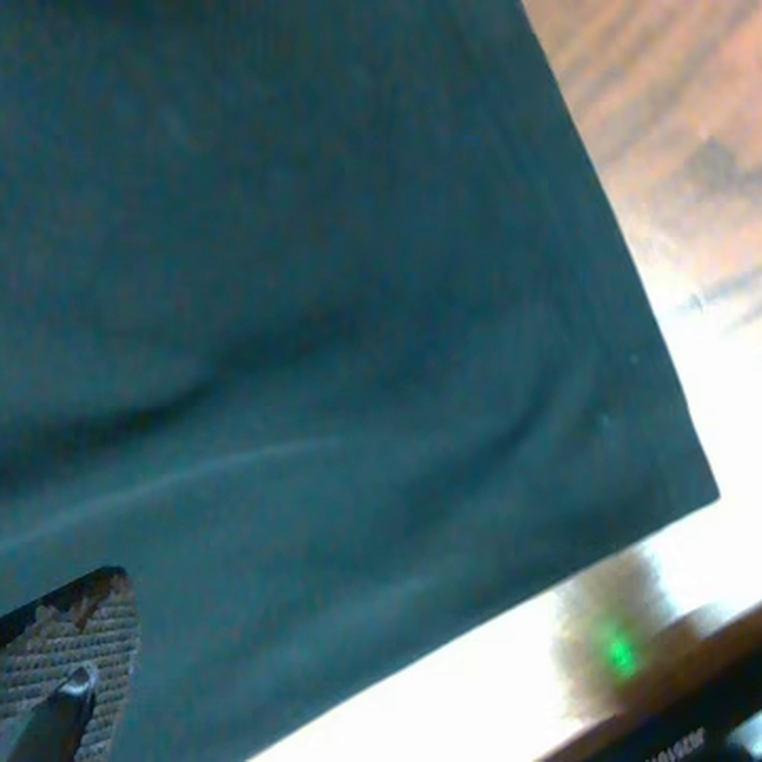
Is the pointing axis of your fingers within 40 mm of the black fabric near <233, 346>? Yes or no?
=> No
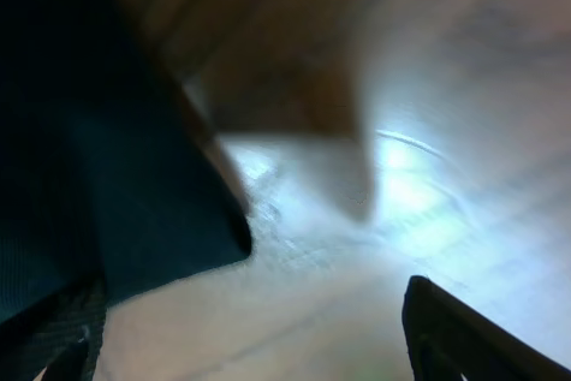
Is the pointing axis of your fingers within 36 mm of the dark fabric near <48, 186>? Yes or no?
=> No
